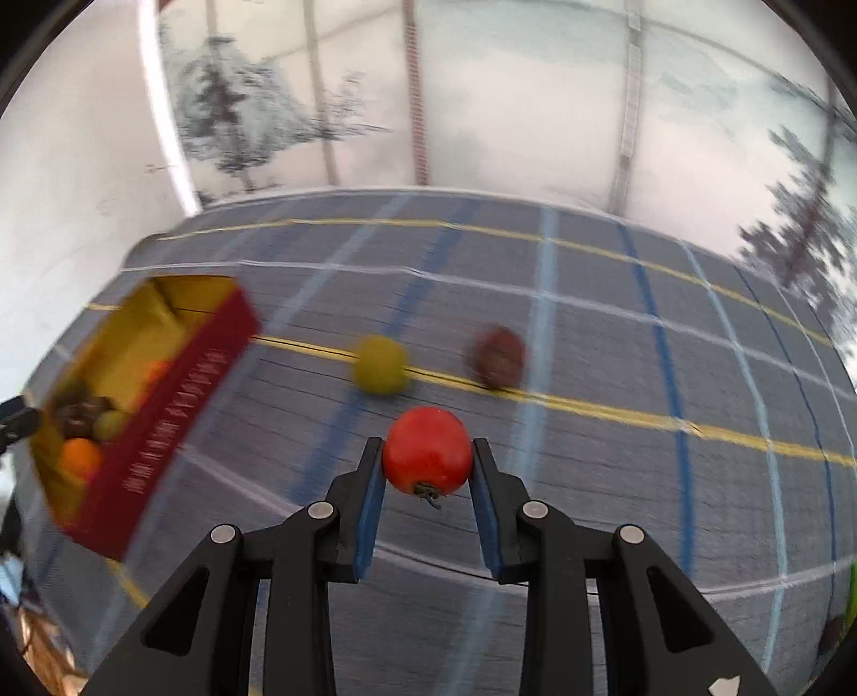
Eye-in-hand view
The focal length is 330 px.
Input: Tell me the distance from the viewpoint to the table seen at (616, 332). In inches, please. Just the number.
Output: 8.8
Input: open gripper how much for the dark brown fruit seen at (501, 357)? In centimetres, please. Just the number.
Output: 3.4
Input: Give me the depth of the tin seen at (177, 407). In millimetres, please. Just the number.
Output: 173
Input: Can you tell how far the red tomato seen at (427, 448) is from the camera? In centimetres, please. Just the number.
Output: 10.0
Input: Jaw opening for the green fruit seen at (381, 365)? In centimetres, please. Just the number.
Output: 3.1
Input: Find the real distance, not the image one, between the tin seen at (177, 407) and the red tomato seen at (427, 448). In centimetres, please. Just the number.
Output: 18.2
